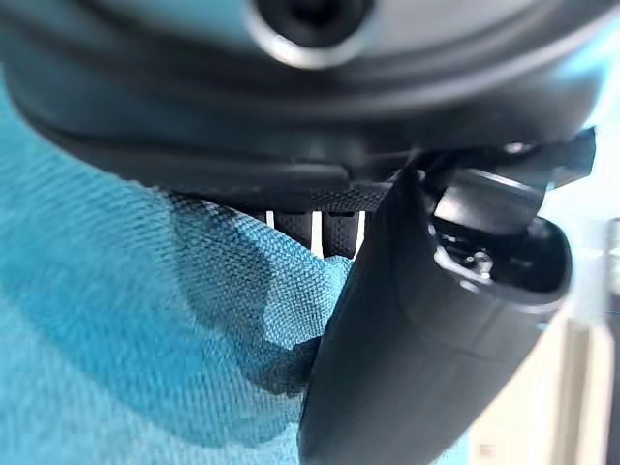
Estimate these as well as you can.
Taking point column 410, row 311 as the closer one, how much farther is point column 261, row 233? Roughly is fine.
1in
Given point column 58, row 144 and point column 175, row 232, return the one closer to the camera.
Point column 58, row 144
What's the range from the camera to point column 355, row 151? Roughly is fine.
3in
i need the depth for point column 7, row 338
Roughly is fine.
3in
